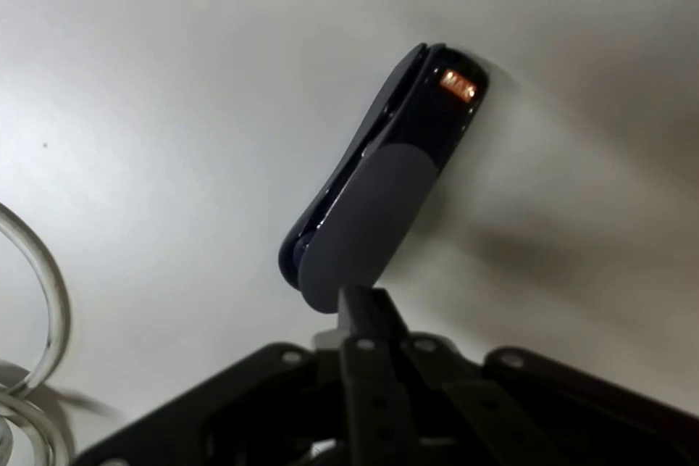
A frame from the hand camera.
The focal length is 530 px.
The longest measurement of the stapler at [435, 109] is around 12.3 centimeters.
The depth of the stapler at [435, 109] is 22.1 centimeters.
